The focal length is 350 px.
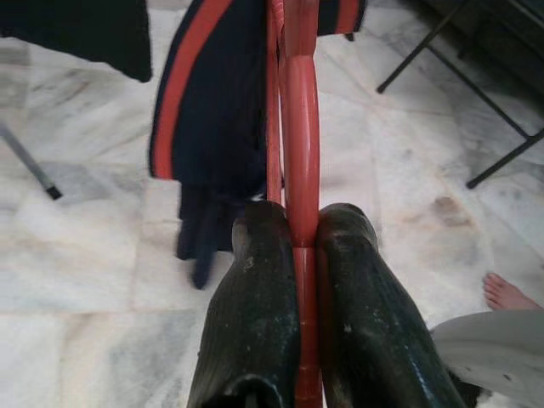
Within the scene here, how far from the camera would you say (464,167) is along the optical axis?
3.446 ft

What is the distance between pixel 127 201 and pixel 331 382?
2.798 ft

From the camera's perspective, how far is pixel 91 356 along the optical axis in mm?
675

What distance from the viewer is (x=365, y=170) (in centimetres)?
98.6

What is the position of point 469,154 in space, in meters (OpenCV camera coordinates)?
(0.617, -0.163, 1.077)

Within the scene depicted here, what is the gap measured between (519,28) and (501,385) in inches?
31.00

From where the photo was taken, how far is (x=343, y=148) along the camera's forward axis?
39.69 inches

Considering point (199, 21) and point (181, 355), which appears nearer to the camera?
point (199, 21)

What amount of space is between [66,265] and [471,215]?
1050mm

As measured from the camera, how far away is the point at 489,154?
1089 millimetres

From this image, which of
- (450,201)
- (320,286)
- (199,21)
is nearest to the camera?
(320,286)

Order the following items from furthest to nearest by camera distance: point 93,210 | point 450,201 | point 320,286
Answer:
1. point 450,201
2. point 93,210
3. point 320,286

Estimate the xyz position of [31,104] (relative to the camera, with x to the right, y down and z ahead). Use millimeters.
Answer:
(-647, -270, 907)

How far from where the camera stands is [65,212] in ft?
2.612

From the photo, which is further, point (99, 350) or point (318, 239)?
point (99, 350)

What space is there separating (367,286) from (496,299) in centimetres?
101.7

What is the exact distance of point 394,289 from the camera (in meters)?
0.062

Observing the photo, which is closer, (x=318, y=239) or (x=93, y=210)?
(x=318, y=239)

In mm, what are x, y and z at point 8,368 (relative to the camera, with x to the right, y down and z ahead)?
(-502, 306, 647)

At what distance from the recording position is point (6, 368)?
646mm

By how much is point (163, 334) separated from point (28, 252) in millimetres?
349

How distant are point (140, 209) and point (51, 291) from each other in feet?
0.818

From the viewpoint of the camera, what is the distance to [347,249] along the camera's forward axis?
7.0cm
